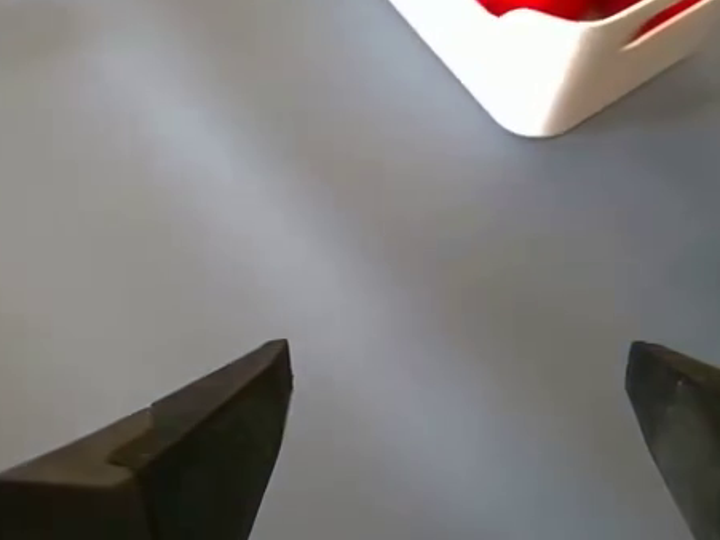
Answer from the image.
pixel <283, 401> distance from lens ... 0.10 metres
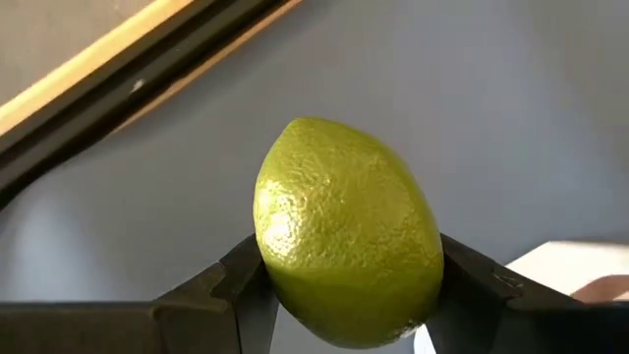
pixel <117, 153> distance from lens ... 0.16 metres
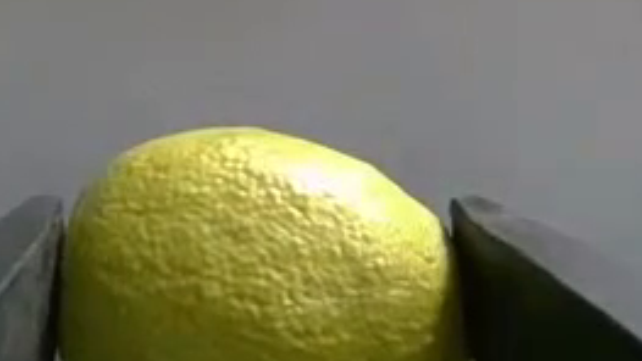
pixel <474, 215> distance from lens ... 0.10 metres
